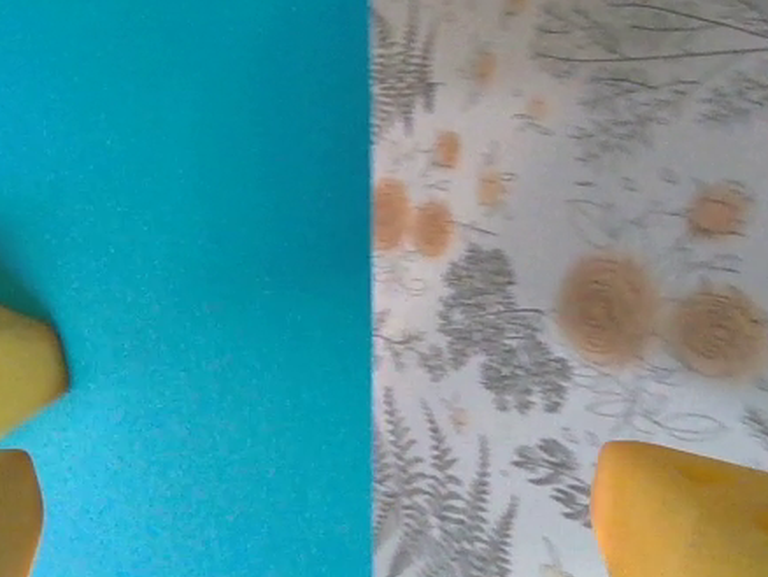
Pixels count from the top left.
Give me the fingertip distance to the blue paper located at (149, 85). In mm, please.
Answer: 68
